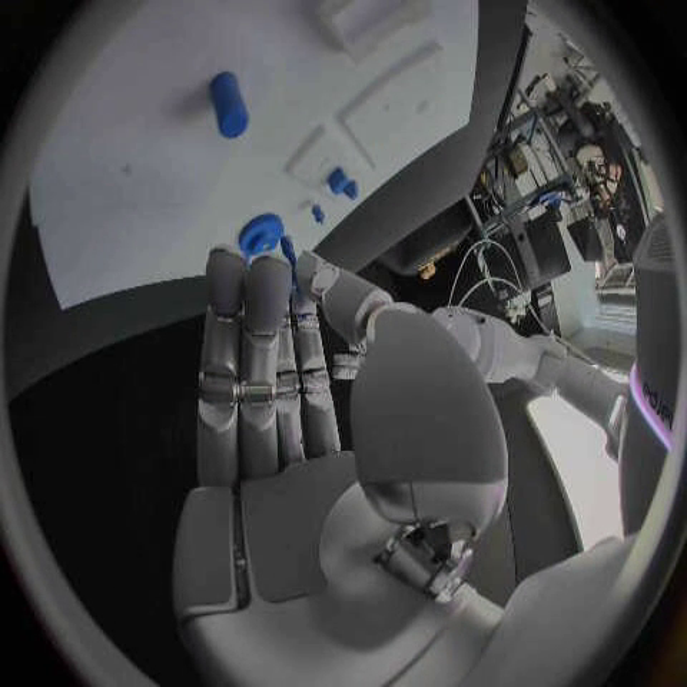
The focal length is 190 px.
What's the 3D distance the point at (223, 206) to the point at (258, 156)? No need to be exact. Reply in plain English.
About 2 in apart.
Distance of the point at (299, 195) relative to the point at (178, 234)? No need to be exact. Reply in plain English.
Somewhere around 6 in.
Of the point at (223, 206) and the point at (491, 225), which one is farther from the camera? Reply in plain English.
Farther: the point at (491, 225)
